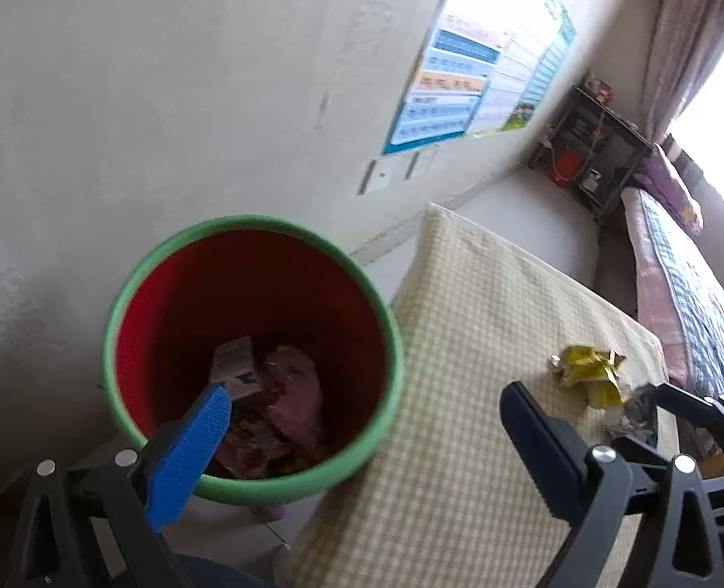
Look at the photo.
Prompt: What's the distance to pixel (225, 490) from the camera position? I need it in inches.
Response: 6.2

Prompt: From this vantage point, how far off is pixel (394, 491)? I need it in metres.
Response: 0.218

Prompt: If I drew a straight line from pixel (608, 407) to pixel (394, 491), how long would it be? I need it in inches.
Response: 10.7

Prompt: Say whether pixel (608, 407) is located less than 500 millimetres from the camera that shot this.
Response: Yes

